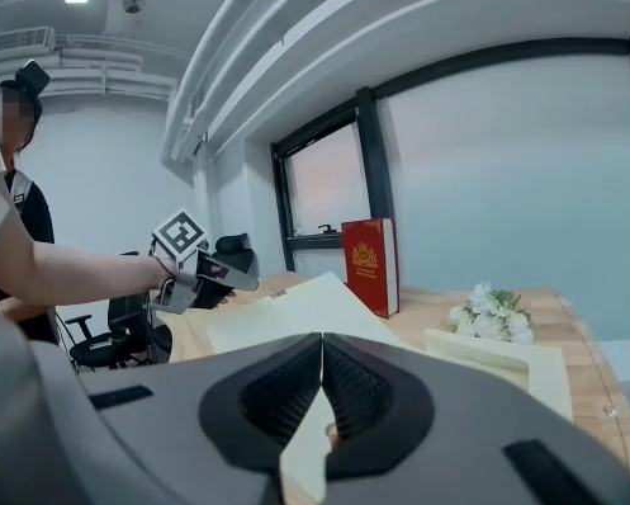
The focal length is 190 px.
Which sits closer to the camera, point (396, 168) or point (174, 295), in this frame? Reply in plain English.

I'd say point (174, 295).

Depth comparison between point (297, 190) and point (275, 111): which is farther? Reply in plain English.

The farther one is point (297, 190).

Distance of point (231, 165) from the lens? Reply in plain English.

It's roughly 154 cm from the lens.

Point (274, 126) — depth? Reply in plain English.

Estimated at 121 cm.

